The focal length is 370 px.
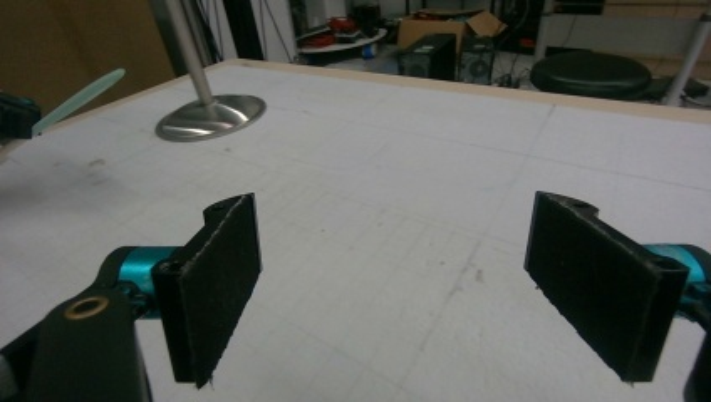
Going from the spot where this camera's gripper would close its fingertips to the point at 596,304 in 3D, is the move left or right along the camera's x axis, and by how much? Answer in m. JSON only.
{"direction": "right", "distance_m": 0.040}

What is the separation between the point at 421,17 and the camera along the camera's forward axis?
9.321 feet

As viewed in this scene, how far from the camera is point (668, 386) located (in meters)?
0.169

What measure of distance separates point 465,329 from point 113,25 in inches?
82.24

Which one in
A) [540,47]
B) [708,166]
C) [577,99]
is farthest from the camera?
[540,47]

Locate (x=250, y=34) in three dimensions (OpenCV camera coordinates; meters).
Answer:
(-0.420, -0.668, 1.457)

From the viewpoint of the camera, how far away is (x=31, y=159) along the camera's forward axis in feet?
1.465

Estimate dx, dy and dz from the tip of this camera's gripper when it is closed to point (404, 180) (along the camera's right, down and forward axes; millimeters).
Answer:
(36, -25, 215)

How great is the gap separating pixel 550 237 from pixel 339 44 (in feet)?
10.479

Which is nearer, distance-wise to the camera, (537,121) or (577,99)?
(537,121)

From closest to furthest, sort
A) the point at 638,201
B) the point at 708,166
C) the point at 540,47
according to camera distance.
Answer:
the point at 638,201, the point at 708,166, the point at 540,47

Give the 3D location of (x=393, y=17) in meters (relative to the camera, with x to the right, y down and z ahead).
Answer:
(0.357, -1.727, 3.425)

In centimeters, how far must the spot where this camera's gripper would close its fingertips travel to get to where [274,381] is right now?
12.8

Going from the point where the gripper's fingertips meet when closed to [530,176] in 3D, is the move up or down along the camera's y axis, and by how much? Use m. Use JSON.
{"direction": "up", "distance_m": 0.027}

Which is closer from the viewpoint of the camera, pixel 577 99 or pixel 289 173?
pixel 289 173

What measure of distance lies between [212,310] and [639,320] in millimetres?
79

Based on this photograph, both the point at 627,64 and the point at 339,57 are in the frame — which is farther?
the point at 339,57

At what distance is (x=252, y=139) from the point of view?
0.427 meters

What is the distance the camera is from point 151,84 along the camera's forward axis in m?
1.880

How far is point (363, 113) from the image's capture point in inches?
18.07

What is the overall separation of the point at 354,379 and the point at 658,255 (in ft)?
0.515

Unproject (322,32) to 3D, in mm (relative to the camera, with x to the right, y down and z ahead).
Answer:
(-275, -1419, 3070)

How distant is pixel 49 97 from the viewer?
1545 millimetres

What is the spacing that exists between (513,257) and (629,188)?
0.131 m

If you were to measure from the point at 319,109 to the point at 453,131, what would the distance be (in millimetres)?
183

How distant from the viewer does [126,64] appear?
5.775 feet

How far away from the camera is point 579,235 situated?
7.9 centimetres
